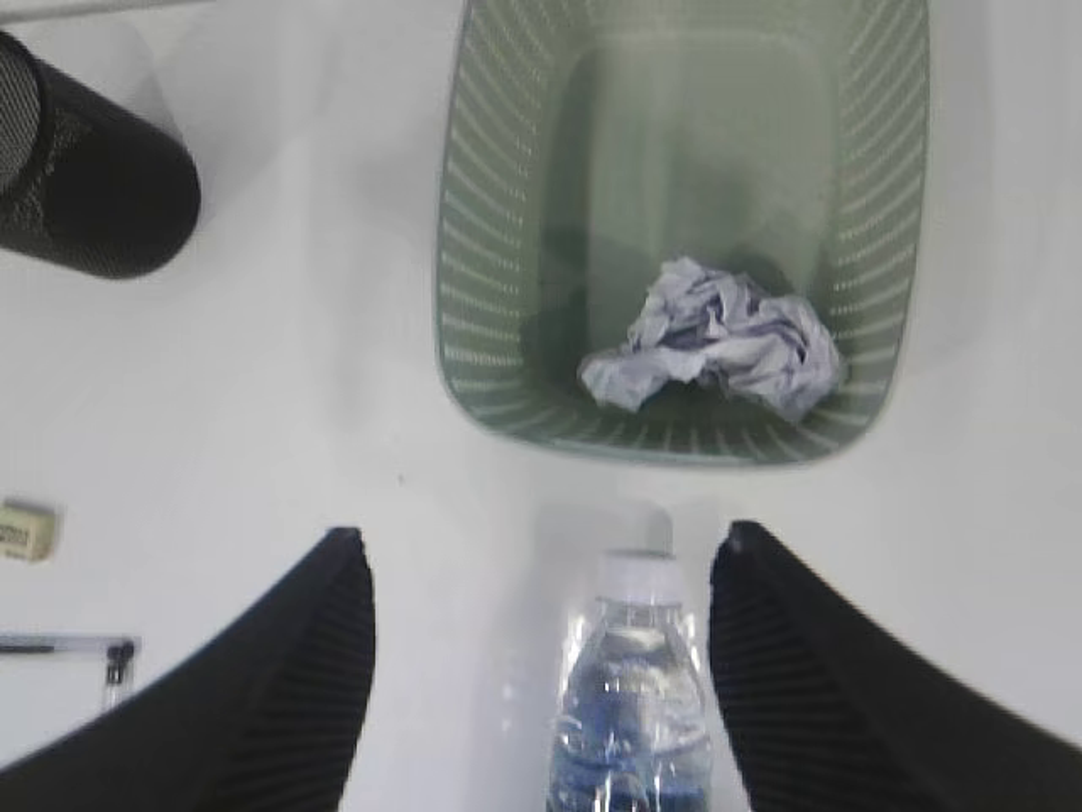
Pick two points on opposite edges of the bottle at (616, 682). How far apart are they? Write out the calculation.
Real size ≈ 5.0 cm
Edge pixels: (568, 682), (699, 682)
Size in the image = 699 − 568 = 131 px
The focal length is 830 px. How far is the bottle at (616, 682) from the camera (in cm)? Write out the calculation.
Distance from the camera = focal length × real size / size in the image = 830 × 5.0 / 131 = 31.7 cm
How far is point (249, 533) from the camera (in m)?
0.384
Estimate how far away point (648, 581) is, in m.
0.337
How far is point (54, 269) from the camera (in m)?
0.416
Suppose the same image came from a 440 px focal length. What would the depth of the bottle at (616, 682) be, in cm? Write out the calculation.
Distance from the camera = focal length × real size / size in the image = 440 × 5.0 / 131 = 16.8 cm
